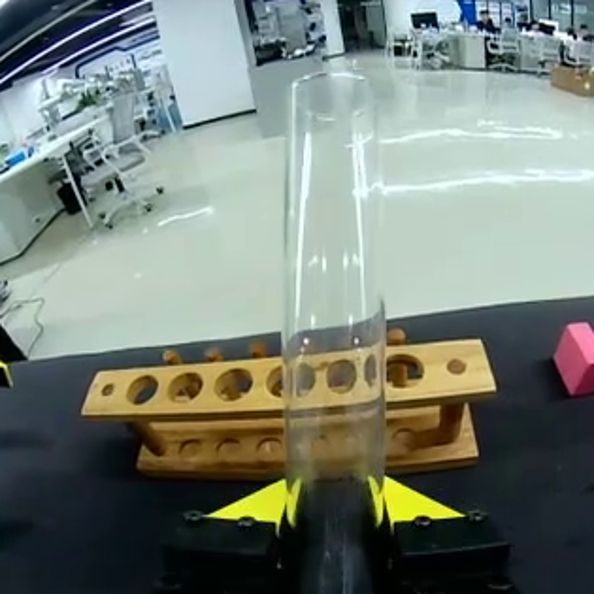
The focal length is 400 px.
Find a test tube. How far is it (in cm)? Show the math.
Location: (336, 302)
Opposite edges: (285, 420), (383, 420)
Apparent span = 383 - 285 = 98 px
Physical span ≈ 2.5 cm
Depth = focal length * physical span / apparent span = 400 * 2.5 / 98 = 10.2 cm
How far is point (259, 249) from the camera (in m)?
1.976
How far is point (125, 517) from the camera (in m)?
0.233
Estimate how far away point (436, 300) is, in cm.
158.1
